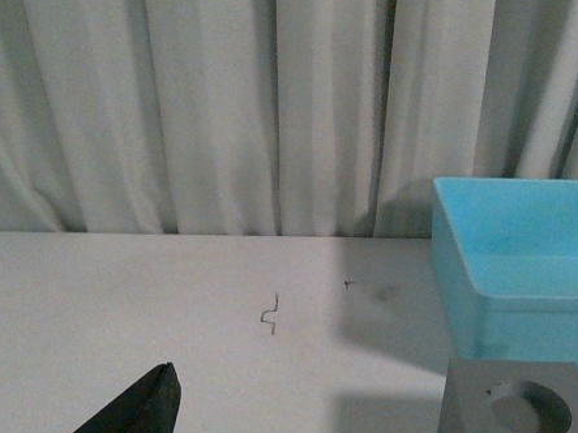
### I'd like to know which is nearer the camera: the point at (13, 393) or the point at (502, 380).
the point at (502, 380)

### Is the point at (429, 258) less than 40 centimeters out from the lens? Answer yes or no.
no

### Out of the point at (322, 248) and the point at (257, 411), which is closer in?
the point at (257, 411)

